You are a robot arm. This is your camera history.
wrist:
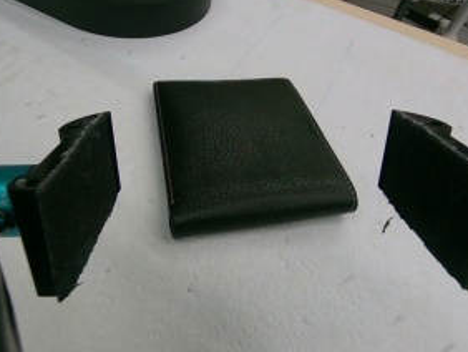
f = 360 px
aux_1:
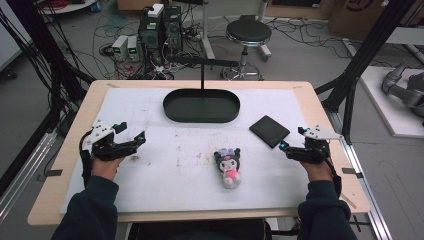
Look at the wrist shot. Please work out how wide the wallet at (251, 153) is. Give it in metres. 0.095
